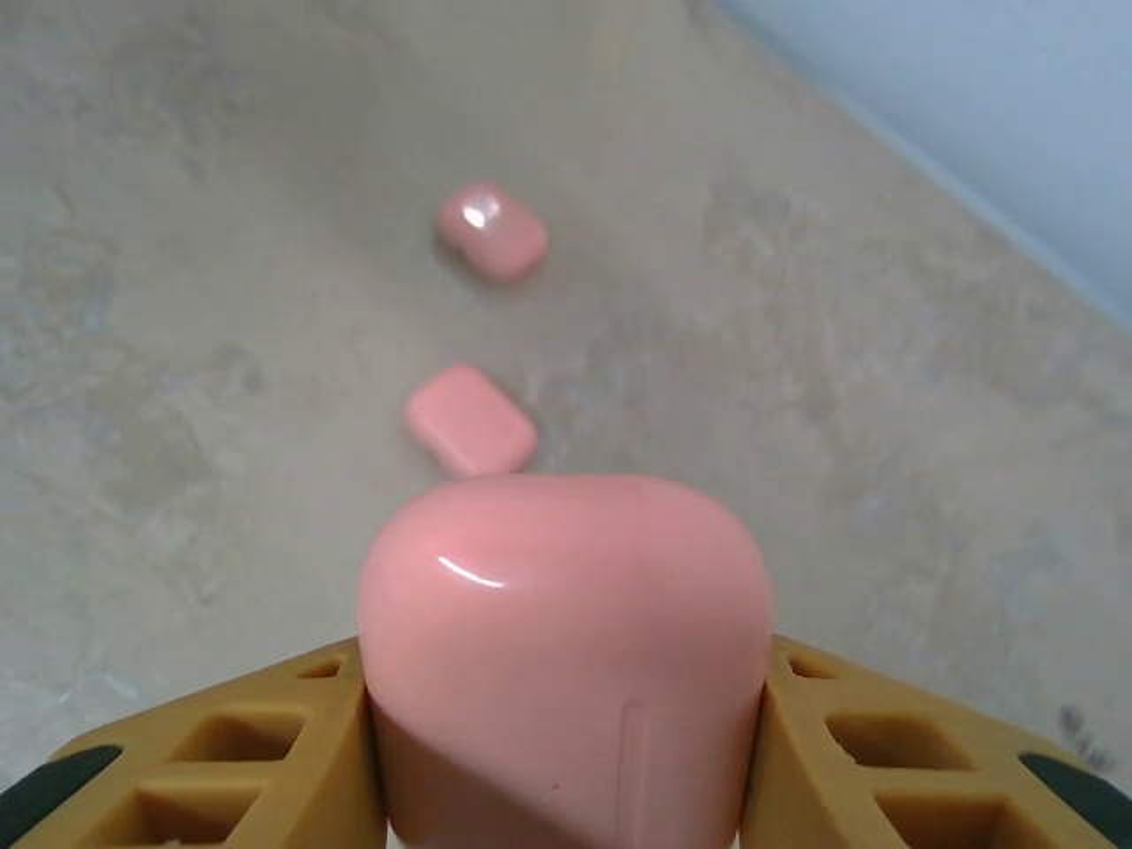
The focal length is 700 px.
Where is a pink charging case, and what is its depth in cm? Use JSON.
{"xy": [563, 632], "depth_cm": 6.6}
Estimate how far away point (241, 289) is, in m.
0.350
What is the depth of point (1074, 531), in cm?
37.7
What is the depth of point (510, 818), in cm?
7.1
